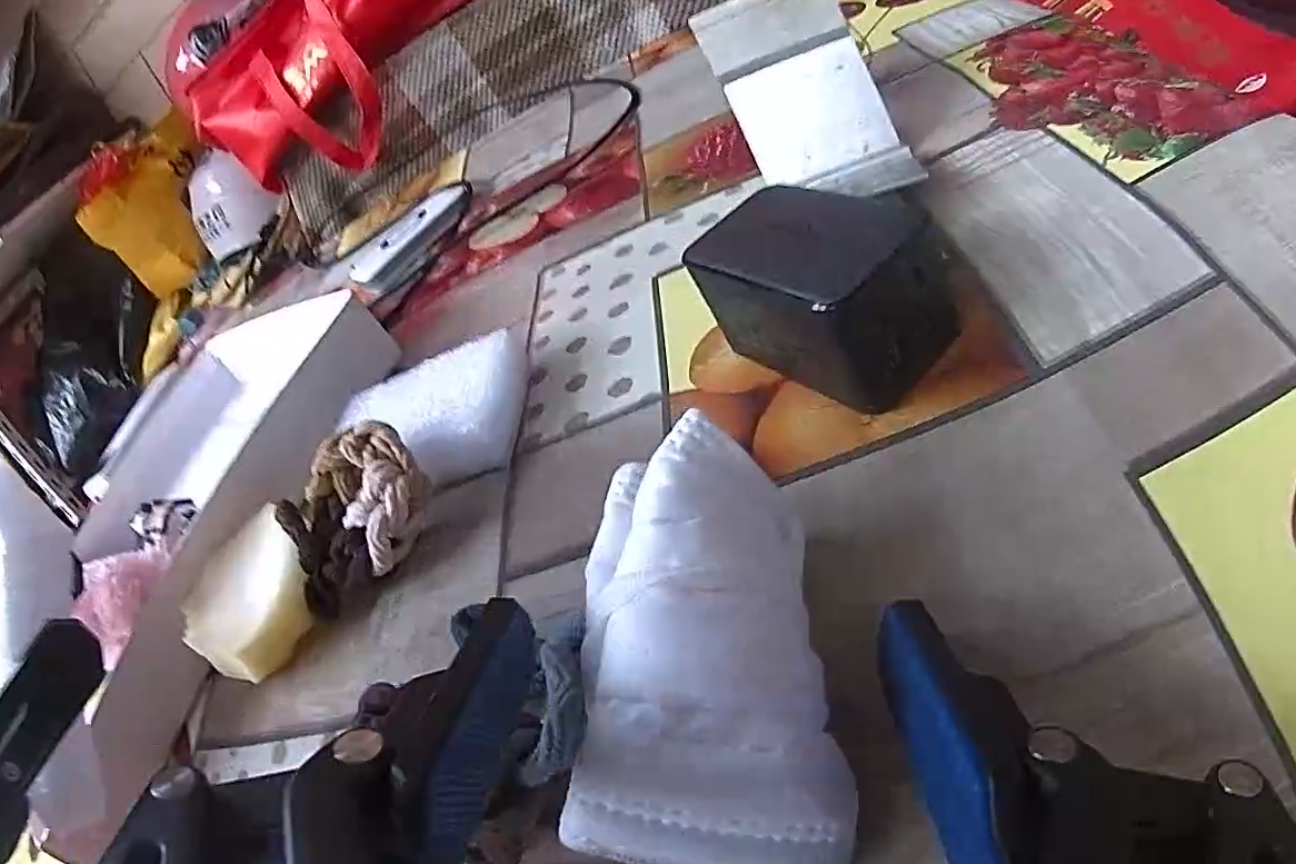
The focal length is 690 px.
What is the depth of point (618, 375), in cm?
23.0
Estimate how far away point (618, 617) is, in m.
0.113
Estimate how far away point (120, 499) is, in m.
0.353
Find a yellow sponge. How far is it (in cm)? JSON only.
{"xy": [253, 603], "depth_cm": 19.2}
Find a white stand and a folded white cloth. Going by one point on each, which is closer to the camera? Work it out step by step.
White stand: at (809, 91), depth ~ 23.9 cm
Folded white cloth: at (704, 681), depth ~ 10.4 cm
Compare the depths: 10.4 < 23.9
Closer: folded white cloth
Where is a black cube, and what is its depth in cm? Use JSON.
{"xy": [826, 291], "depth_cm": 15.0}
